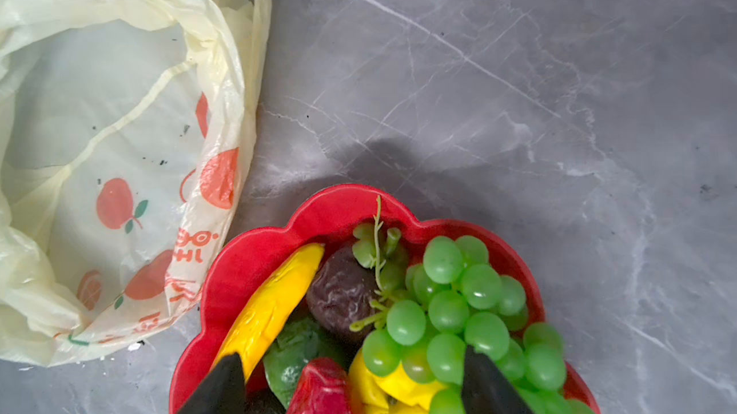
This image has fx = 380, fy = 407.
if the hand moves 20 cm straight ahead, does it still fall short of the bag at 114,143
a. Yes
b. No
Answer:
a
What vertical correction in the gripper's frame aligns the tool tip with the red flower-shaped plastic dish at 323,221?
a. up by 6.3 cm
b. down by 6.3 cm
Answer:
b
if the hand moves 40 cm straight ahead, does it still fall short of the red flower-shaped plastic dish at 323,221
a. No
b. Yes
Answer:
a
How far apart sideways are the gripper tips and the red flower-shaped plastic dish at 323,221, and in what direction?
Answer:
Left by 1.4 cm
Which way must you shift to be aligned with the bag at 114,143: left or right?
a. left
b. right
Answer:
a
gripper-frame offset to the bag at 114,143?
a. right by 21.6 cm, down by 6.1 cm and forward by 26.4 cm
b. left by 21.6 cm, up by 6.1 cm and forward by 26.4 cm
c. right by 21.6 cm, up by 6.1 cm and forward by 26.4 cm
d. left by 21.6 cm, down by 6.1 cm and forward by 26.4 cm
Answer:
d
